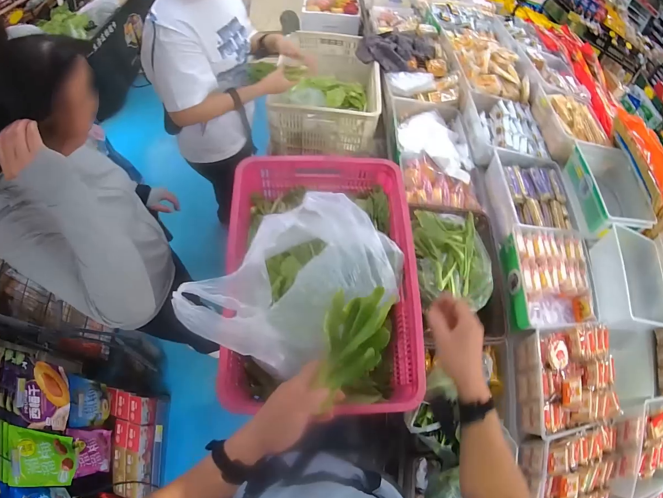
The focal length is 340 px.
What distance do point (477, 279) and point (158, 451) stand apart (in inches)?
57.39

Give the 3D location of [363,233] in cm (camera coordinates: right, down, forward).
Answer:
(6.7, -3.2, 71.6)

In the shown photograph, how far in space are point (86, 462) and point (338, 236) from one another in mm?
1184

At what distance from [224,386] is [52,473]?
0.701 meters

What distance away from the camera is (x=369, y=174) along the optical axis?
90.3 cm

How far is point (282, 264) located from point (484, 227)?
24.78 inches

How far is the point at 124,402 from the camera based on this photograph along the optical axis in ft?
3.675

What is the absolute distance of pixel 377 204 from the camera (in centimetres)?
88.2

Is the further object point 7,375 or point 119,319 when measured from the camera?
point 7,375

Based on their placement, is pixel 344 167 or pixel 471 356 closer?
pixel 471 356

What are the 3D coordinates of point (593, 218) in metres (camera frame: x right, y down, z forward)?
(0.829, -0.109, 0.834)

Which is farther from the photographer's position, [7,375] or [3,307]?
[3,307]

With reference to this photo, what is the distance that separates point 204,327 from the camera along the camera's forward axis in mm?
544

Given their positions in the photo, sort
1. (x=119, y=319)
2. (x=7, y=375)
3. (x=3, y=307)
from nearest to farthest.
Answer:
(x=119, y=319), (x=7, y=375), (x=3, y=307)

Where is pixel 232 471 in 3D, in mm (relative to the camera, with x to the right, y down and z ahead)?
(-118, 276, 343)

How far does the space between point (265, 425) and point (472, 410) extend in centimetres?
29.3

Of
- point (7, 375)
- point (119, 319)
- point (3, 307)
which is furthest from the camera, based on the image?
point (3, 307)

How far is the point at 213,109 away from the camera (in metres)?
0.823

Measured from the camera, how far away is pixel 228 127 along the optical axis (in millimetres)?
1036

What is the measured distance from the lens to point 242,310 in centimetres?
59.1

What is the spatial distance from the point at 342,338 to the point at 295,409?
102 millimetres

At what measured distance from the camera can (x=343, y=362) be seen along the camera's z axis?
382 mm

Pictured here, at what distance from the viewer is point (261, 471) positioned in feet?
1.201
